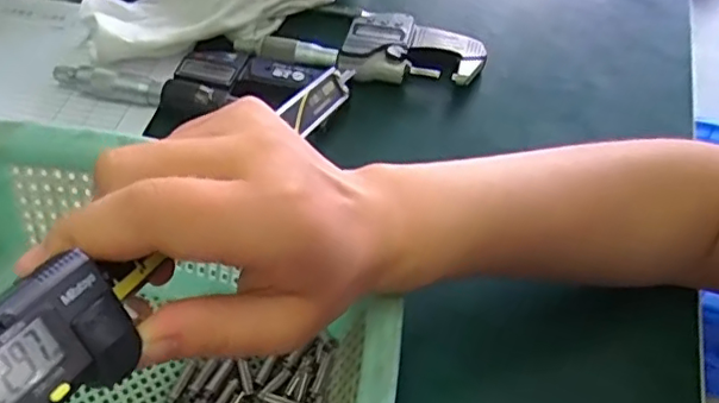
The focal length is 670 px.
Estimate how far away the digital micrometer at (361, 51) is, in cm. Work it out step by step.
Endpoints: (250, 49), (486, 61)
True size ~ 15.6 cm
Apparent size = sqrt((486 - 250)**2 + (61 - 49)**2) = 236 px
Depth = focal length * true size / apparent size = 670 * 15.6 / 236 = 44.3 cm
